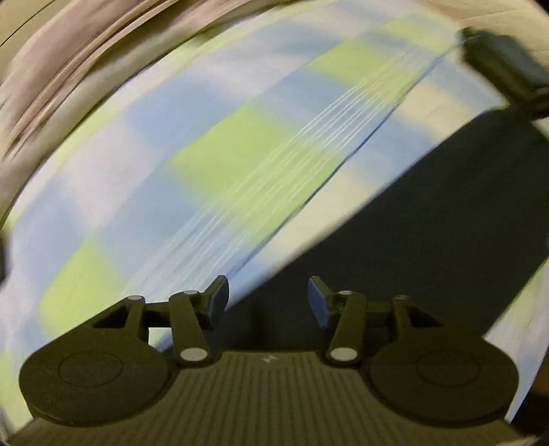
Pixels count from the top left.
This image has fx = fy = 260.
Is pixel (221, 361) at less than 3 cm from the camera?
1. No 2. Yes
1. No
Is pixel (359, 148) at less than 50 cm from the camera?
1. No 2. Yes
2. Yes
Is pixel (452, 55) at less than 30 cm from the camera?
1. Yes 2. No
2. No
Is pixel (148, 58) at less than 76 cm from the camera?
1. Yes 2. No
1. Yes
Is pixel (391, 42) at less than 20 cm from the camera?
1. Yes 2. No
2. No
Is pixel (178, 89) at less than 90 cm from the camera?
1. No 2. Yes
2. Yes
